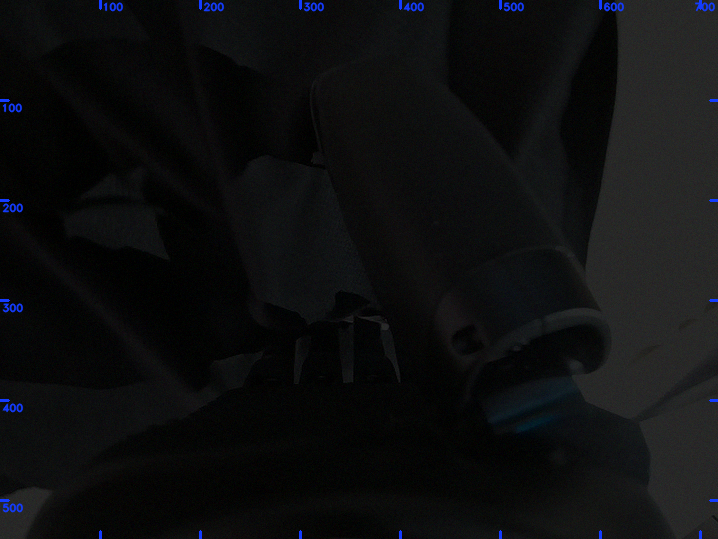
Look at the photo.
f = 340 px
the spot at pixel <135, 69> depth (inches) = 3.9
